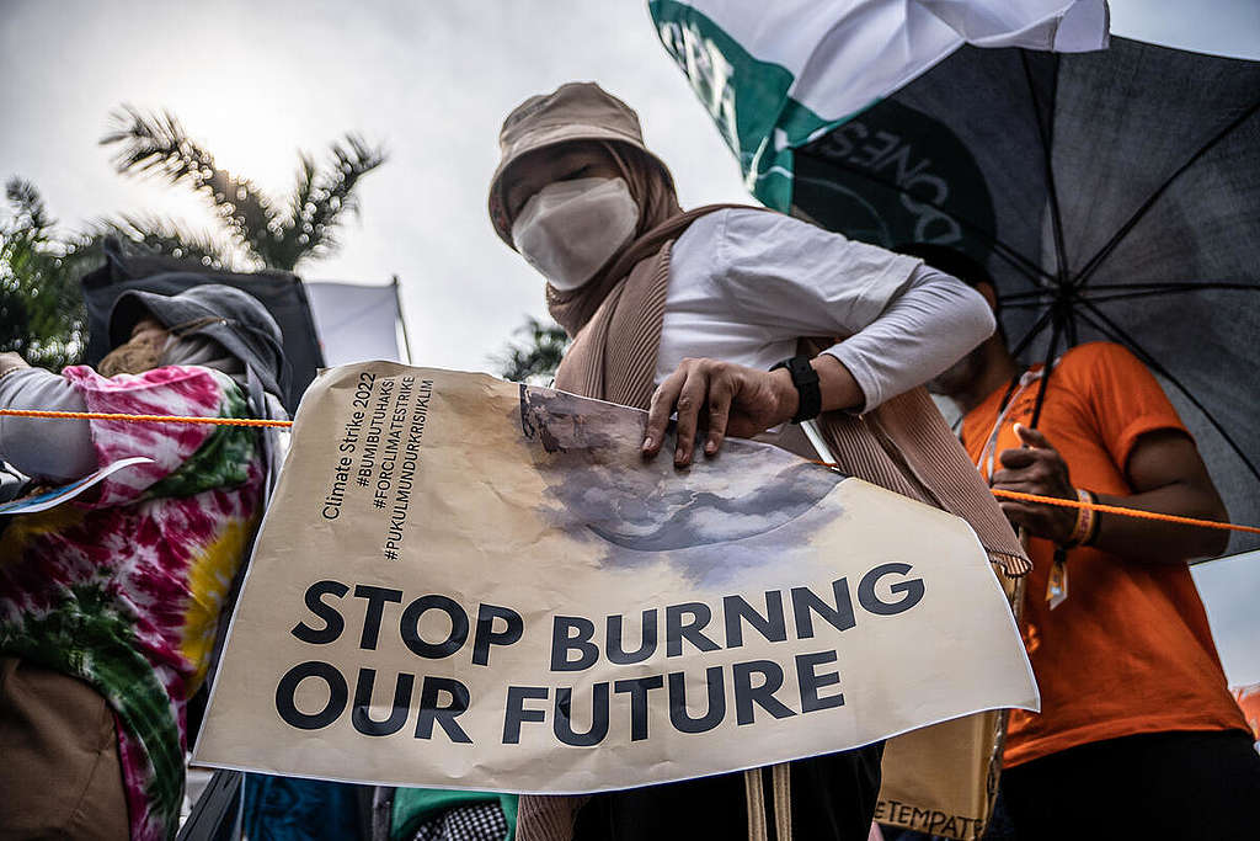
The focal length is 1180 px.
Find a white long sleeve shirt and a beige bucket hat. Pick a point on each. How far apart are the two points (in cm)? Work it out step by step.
White long sleeve shirt: at (815, 298), depth ≈ 123.8 cm
Beige bucket hat: at (562, 128), depth ≈ 145.4 cm
Gap across the image ≈ 36.1 cm
Depth gap = 145.4 − 123.8 = 21.6 cm
Straight-line distance = √(gap across the image² + depth gap²) = √(36.1² + 21.6²) = 42.1 cm
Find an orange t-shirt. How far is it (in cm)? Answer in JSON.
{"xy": [1109, 599], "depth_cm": 155.2}
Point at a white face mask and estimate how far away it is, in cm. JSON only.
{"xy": [575, 228], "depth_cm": 140.9}
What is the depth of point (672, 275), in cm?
133.3
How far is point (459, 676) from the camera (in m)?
0.96
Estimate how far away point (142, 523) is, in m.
1.39
